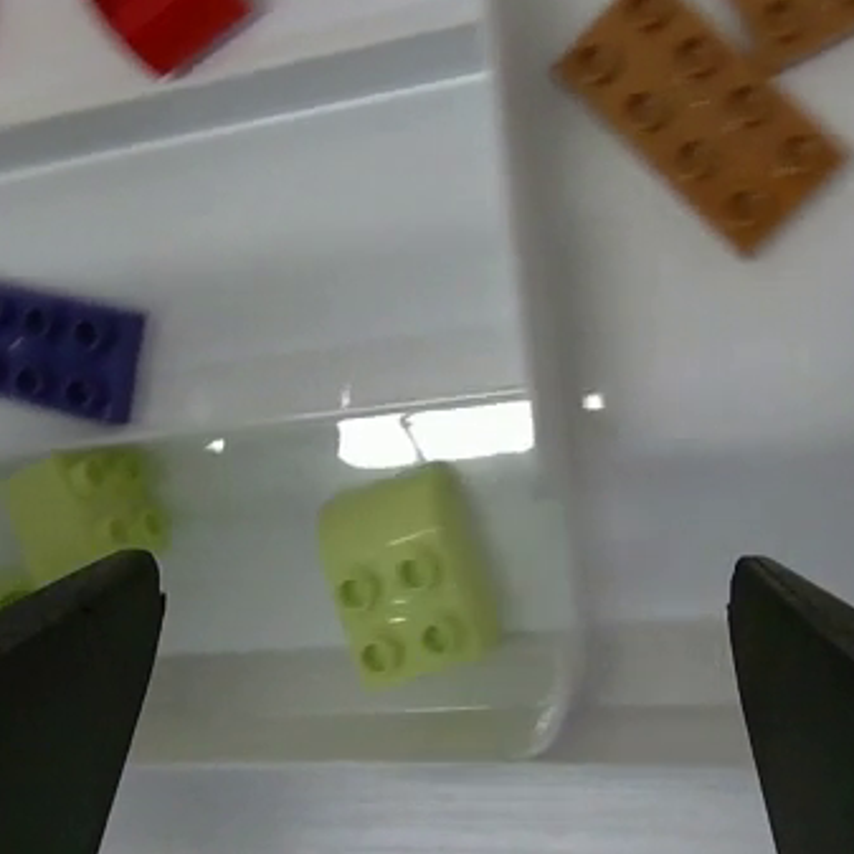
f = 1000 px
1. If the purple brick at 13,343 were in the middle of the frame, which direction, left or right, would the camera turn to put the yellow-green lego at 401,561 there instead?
right
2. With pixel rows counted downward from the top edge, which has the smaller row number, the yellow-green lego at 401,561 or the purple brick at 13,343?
the purple brick
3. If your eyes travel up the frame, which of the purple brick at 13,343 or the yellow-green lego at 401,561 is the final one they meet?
the purple brick
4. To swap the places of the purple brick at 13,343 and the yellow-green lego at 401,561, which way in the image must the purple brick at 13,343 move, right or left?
right
